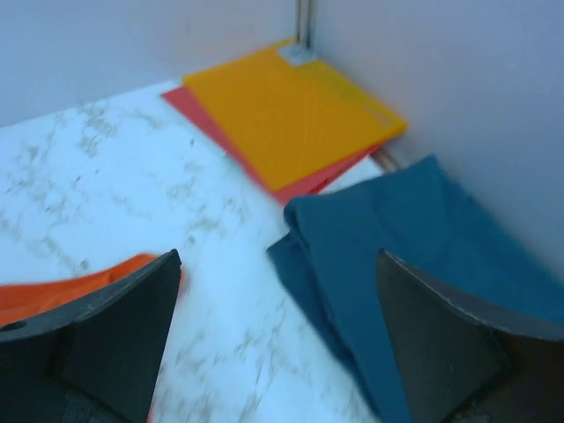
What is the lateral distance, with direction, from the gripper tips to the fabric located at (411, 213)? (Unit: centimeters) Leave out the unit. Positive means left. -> -16.5
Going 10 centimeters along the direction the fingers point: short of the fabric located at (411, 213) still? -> yes
